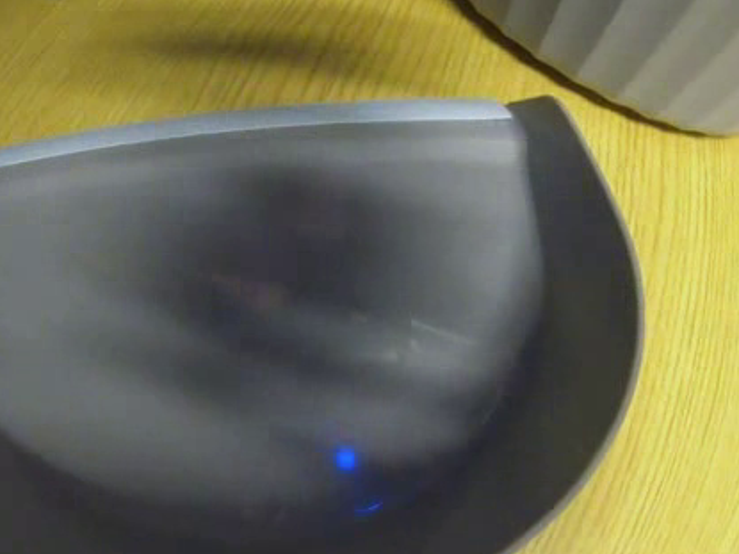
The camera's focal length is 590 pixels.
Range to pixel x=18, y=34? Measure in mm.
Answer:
It's 192 millimeters away.
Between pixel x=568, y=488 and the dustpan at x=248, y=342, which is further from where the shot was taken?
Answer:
Probably the dustpan at x=248, y=342.
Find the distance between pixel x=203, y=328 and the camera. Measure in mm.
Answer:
It's 152 millimeters away.
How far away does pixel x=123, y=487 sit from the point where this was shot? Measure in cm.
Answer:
Maybe 13.3 centimeters.
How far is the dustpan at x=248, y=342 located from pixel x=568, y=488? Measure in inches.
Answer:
The distance is about 3.7 inches.
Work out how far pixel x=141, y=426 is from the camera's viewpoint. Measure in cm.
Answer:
It's about 14.1 centimeters away.
